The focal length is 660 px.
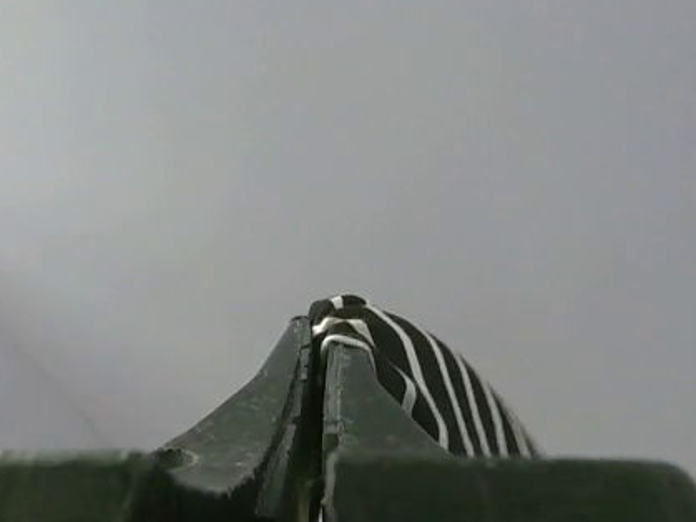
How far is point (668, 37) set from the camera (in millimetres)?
455

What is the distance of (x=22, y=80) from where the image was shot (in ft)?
2.091

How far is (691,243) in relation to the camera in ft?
1.715

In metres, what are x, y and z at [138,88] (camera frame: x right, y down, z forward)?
(-0.194, -0.160, 0.603)

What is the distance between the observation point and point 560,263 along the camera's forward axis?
1.860 ft

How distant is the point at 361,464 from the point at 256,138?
578 millimetres

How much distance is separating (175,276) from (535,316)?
1.240 ft

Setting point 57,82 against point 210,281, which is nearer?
point 57,82

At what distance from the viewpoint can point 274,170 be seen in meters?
0.604

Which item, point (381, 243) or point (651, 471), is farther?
point (381, 243)

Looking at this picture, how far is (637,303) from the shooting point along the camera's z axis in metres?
0.564

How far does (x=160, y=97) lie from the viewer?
0.600 m

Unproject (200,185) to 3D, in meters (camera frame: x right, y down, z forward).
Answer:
(-0.145, -0.074, 0.638)

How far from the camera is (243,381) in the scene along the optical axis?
0.762 m

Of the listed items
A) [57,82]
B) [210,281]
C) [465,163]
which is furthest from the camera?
[210,281]

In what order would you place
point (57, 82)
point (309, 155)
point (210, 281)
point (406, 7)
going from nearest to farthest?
point (406, 7)
point (309, 155)
point (57, 82)
point (210, 281)

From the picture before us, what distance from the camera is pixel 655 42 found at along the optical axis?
45.9 cm

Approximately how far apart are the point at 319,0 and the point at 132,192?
28.5cm

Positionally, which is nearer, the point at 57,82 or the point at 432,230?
the point at 432,230

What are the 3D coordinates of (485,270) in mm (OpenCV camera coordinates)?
(125, 8, 592)

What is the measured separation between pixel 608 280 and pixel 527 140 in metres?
0.144

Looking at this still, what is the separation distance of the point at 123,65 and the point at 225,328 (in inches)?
11.58

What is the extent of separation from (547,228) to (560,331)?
0.350 feet
